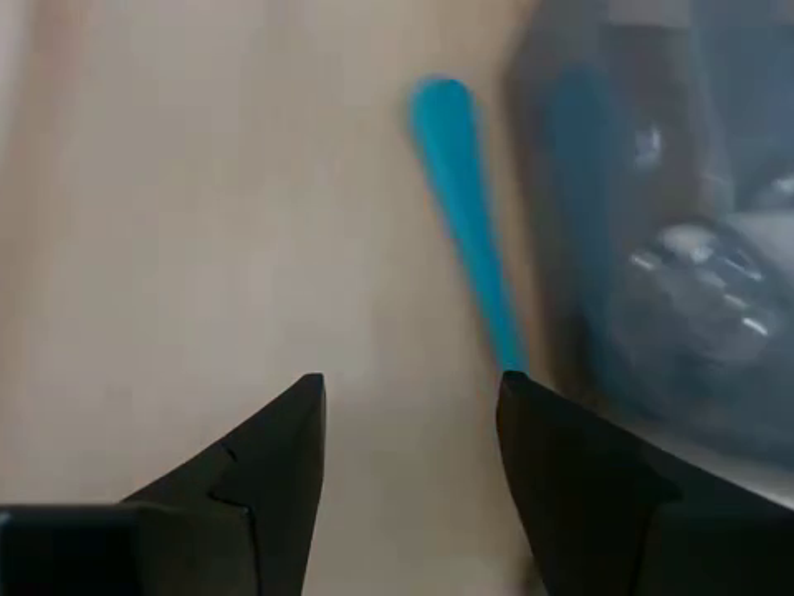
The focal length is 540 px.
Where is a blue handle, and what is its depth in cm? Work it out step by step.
Position in the image: (467, 216)
Edges: (435, 77), (489, 345)
Span in pixels = sqrt((489 - 435)^2 + (345 - 77)^2) = 273 px
Actual span ≈ 7.7 cm
Depth = focal length * actual span / span in pixels = 540 * 7.7 / 273 = 15.2 cm
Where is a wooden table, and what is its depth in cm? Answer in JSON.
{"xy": [156, 249], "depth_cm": 13.2}
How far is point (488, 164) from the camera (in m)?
0.149
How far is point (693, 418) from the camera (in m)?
0.124
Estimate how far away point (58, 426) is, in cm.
11.9
